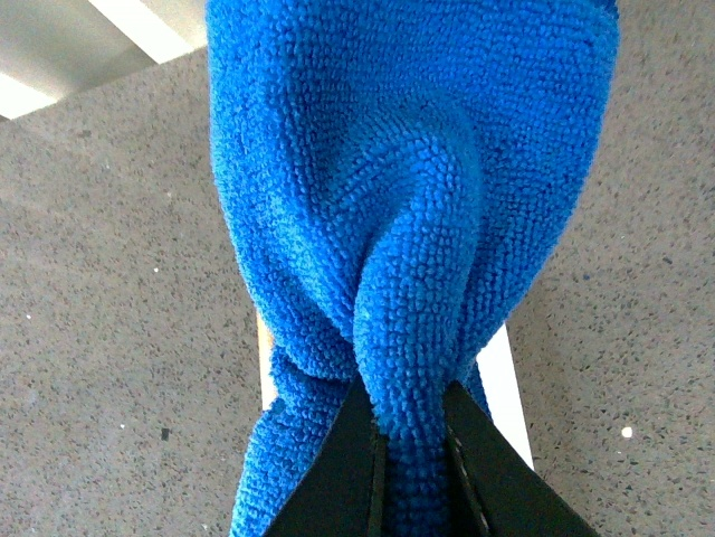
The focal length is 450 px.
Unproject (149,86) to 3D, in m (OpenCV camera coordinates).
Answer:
(-0.166, -0.150, 0.352)

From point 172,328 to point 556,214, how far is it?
0.866 ft

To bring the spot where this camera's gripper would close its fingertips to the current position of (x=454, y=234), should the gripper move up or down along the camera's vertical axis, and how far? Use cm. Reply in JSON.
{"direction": "up", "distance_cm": 2.8}

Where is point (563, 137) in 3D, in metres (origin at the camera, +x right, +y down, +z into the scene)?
(0.044, -0.029, 0.094)

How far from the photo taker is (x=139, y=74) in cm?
35.9

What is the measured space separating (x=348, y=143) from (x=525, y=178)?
3.8cm

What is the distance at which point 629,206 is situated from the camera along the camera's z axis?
0.231 metres

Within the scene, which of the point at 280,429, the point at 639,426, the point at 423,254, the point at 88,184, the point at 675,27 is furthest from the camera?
the point at 88,184

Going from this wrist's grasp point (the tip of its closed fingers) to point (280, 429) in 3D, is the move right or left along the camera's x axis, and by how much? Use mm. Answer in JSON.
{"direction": "left", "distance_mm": 25}

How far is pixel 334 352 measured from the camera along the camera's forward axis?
0.090 meters

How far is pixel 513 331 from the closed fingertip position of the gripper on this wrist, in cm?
15.0

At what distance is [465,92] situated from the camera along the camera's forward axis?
0.096 m

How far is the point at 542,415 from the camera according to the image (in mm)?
219

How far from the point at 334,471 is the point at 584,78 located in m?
0.090

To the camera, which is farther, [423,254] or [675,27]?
[675,27]

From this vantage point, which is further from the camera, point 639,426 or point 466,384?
point 639,426

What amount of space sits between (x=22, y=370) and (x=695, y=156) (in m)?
0.452

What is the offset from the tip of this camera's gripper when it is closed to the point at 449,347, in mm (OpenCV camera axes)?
(7, -9, -23)

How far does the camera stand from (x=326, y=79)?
84 millimetres

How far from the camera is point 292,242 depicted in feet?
0.278

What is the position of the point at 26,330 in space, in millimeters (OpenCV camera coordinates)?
(-250, 42, 334)

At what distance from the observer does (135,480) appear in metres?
0.277

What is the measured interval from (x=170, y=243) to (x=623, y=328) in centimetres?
28.2

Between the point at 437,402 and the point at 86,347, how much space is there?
0.313m

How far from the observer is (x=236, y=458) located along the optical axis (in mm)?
260

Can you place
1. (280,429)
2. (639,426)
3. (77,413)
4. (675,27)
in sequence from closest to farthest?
(280,429) → (639,426) → (675,27) → (77,413)

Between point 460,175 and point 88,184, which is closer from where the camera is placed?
point 460,175
